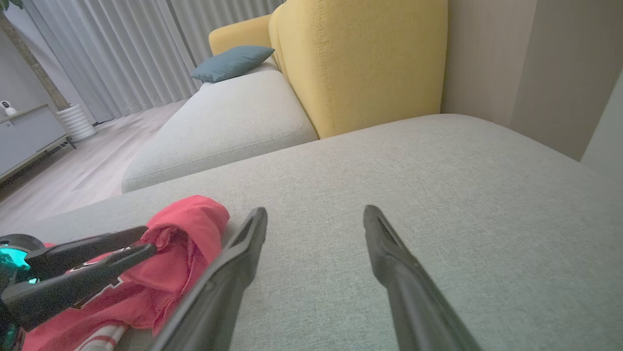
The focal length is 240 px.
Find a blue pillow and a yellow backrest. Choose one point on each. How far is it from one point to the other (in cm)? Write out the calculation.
Blue pillow: pixel (226, 66), depth ≈ 150.8 cm
Yellow backrest: pixel (360, 48), depth ≈ 48.7 cm
Gap in the image plane ≈ 82.4 cm
Depth gap = 150.8 - 48.7 = 102.1 cm
Straight-line distance = √(gap in the image plane² + depth gap²) = √(82.4² + 102.1²) = 131.2 cm
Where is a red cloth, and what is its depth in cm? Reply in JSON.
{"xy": [137, 303], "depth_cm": 20.3}
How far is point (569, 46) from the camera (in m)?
0.37
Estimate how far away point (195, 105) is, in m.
1.03
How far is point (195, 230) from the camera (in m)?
0.20
